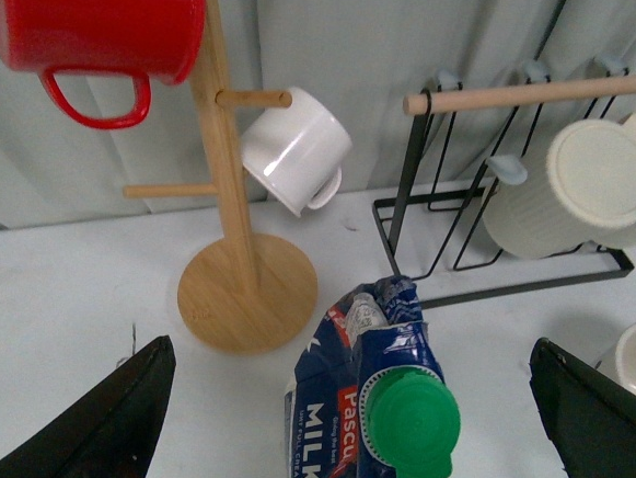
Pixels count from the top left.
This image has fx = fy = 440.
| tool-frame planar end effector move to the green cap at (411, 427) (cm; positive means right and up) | (2.4, -4.5) |
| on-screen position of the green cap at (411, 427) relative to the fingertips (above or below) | below |
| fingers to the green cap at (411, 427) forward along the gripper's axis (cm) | 1.1 |
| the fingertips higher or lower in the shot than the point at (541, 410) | higher |
